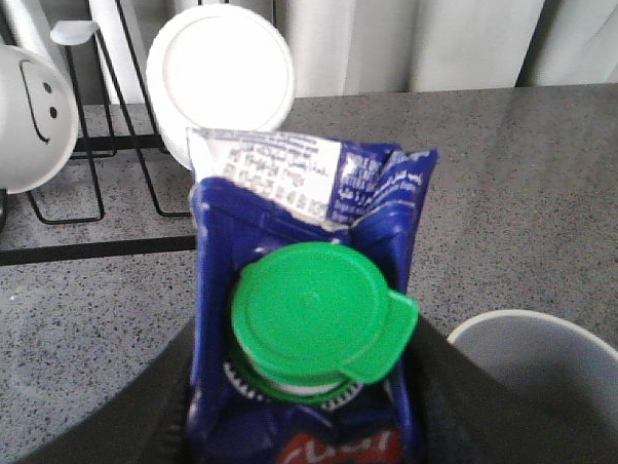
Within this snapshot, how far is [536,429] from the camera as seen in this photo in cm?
7.0

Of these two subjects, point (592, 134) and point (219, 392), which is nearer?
point (219, 392)

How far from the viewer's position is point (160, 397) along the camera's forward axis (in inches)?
3.11

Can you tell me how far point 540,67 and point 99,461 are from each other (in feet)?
1.80

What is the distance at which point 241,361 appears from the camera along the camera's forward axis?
0.09 meters

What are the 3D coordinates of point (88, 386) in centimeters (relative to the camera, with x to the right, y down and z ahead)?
(-12.5, 8.7, 29.3)

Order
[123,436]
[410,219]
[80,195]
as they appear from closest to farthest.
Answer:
1. [123,436]
2. [410,219]
3. [80,195]

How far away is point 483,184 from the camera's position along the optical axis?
43.5 centimetres

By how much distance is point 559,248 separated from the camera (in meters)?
0.38

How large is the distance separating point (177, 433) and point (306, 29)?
43.5 centimetres

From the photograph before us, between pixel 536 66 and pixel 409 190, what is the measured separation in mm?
488

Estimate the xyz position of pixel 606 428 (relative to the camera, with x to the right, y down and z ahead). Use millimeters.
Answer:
(123, 82, 212)

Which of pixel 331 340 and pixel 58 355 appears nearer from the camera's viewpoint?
pixel 331 340

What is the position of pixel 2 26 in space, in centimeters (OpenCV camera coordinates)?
(-24.3, -16.4, 40.0)

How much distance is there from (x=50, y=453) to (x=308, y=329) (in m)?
0.04

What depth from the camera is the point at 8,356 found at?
306mm

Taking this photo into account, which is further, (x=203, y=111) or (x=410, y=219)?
(x=203, y=111)

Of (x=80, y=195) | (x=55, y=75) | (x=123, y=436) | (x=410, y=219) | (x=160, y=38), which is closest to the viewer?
(x=123, y=436)

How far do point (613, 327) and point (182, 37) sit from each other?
12.29 inches

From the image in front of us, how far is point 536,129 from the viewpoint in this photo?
1.610 feet

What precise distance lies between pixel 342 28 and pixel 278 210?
40.3cm

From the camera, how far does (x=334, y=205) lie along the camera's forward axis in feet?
0.33

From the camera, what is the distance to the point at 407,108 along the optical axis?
0.52 metres
